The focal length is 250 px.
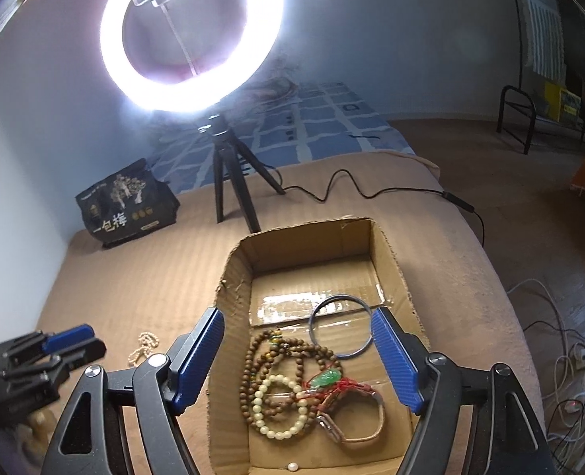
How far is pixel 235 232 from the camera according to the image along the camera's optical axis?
404mm

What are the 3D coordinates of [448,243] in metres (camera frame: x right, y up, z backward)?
(0.217, -0.006, -0.293)

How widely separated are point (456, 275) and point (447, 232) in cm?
7.7

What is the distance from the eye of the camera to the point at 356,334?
0.764ft

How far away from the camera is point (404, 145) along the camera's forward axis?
51.6 centimetres

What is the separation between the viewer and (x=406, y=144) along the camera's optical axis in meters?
0.521

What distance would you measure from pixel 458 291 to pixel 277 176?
0.392m

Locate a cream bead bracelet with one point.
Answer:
(280,406)

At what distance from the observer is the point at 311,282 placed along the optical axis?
0.289 metres

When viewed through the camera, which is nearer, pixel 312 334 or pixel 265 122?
pixel 312 334

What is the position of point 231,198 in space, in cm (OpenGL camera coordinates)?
(-12.4, 8.0, -48.2)

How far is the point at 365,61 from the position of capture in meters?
1.173

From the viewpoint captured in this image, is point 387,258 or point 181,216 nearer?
point 387,258

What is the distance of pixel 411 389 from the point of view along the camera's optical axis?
63mm

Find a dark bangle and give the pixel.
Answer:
[339, 326]

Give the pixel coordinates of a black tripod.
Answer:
(236, 179)

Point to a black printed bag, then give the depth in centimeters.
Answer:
(123,204), 42.7 centimeters

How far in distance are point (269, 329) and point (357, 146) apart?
0.473 m

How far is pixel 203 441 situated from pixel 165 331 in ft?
0.526

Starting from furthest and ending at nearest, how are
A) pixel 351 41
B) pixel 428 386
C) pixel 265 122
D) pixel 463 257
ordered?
1. pixel 351 41
2. pixel 265 122
3. pixel 463 257
4. pixel 428 386

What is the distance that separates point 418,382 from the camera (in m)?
0.061

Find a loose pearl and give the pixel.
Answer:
(291, 467)

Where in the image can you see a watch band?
(358, 419)
